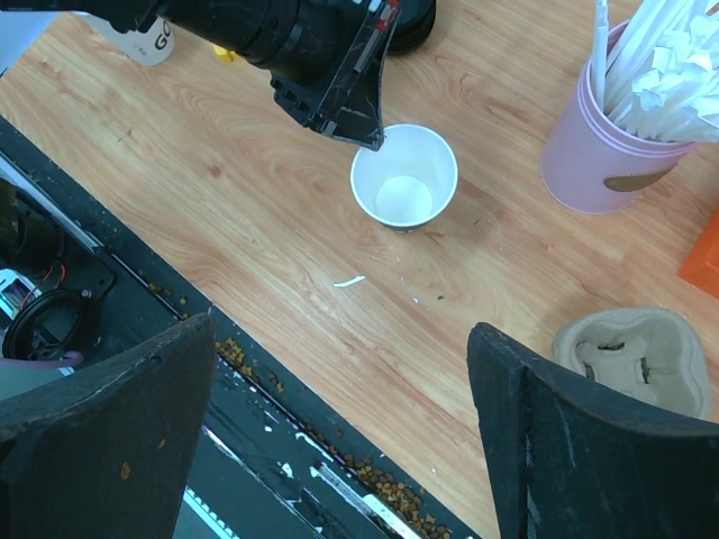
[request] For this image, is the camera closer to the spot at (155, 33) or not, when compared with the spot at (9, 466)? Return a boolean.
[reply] false
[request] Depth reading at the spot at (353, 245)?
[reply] 518 mm
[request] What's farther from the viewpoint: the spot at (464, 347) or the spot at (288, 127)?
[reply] the spot at (288, 127)
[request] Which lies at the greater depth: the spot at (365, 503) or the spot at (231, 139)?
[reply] the spot at (231, 139)
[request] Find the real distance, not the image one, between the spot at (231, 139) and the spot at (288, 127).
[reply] 69 mm
